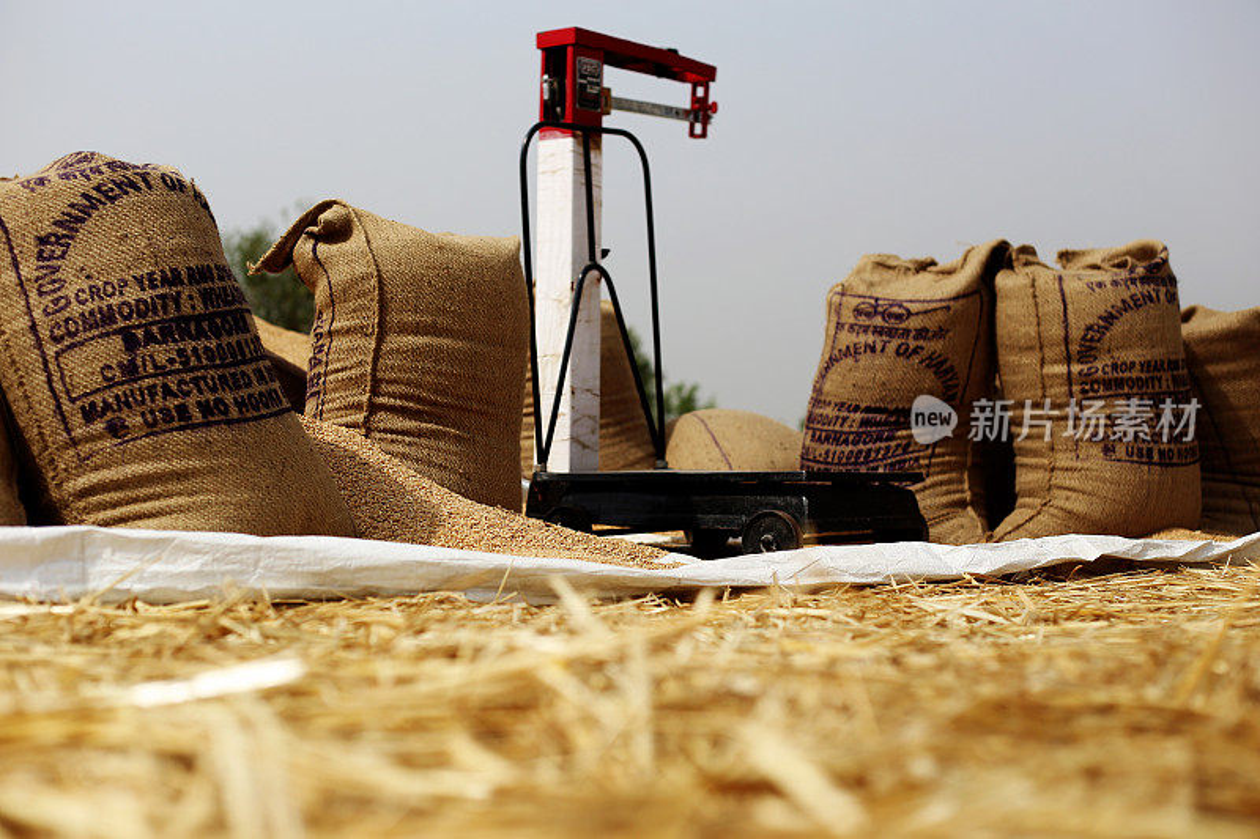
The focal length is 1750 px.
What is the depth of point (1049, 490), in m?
3.829
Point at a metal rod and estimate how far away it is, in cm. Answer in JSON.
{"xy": [577, 293], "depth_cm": 364.8}
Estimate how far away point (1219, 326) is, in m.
4.046
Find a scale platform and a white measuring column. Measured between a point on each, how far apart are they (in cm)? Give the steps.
Scale platform: pixel (736, 504), depth ≈ 325.4 cm
White measuring column: pixel (559, 296), depth ≈ 372.8 cm
Difference in the image plane ≈ 54.5 cm
Depth difference = 372.8 - 325.4 = 47.4 cm
Straight-line distance = √(difference in the image plane² + depth difference²) = √(54.5² + 47.4²) = 72.2 cm
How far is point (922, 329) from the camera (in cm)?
380.3
